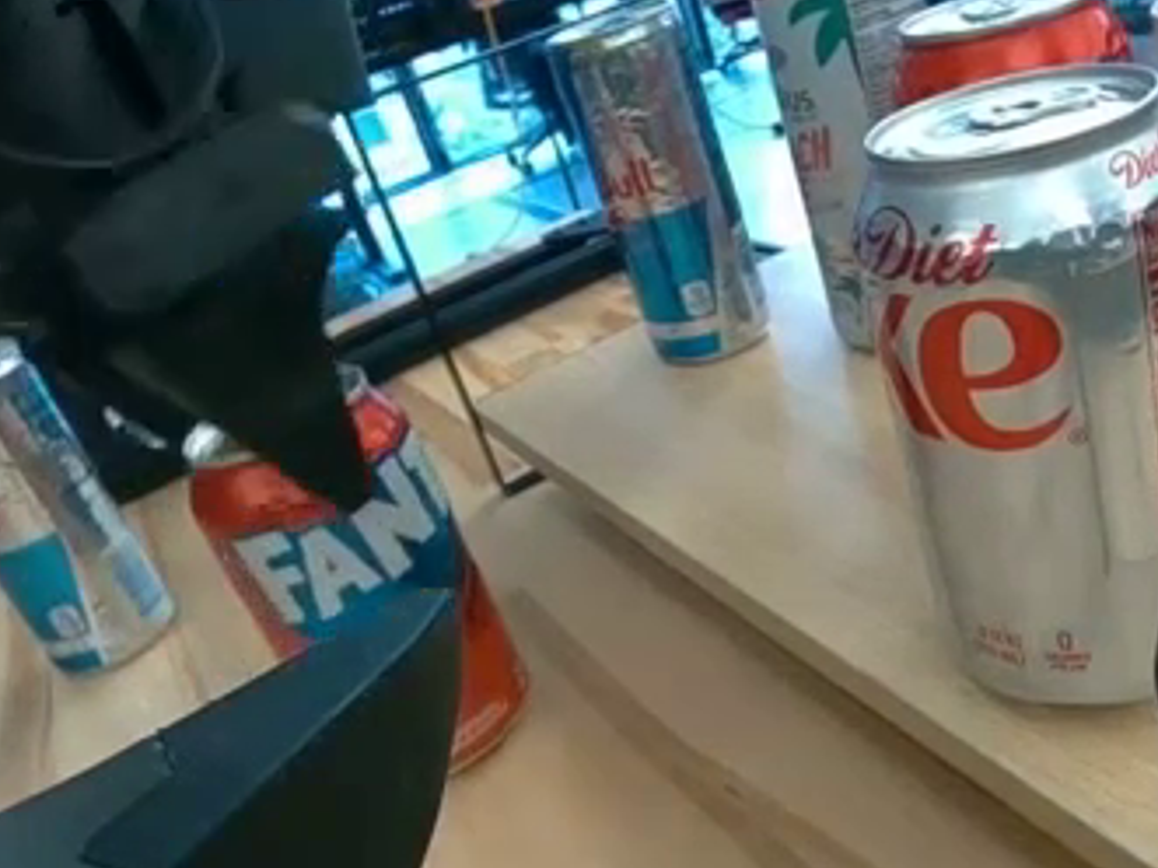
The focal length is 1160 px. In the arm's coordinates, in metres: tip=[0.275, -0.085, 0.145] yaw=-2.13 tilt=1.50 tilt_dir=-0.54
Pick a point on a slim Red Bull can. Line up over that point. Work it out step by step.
Slim Red Bull can: at (655, 183)
Going straight down, the gripper lands: below the picture
Offset right in the picture ≈ -0.045 m
Offset up in the picture ≈ 0.354 m
Picture right, in the arm's axes = (cos(yaw), sin(yaw)) = (cos(-2.13), sin(-2.13)) = (-0.531, -0.848)
Picture up, in the arm's axes = (-sin(yaw), cos(yaw)) = (0.848, -0.531)
Move = offset right * picture right + offset up * picture up = -0.045 * (-0.531, -0.848) + 0.354 * (0.848, -0.531) = (0.324, -0.150) m
Target = tip + move = (0.275, -0.085) + (0.324, -0.150) = (0.599, -0.235) m
Distance to move = sqrt(0.324^2 + (-0.150)^2) = 0.357 m
Lined up to begin with (within 0.02 m)? 0.357 >= 0.02, so no
